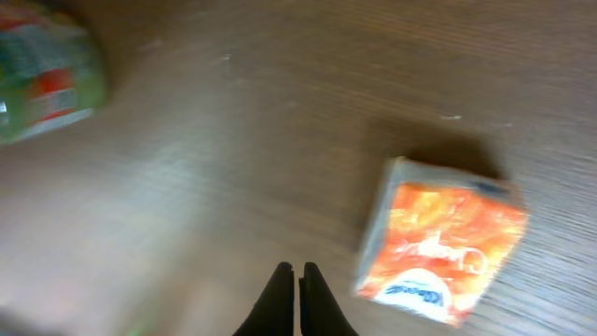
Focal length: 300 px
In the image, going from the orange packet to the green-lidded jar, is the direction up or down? up
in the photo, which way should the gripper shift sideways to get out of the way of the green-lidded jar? right
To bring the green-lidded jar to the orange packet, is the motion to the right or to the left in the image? right
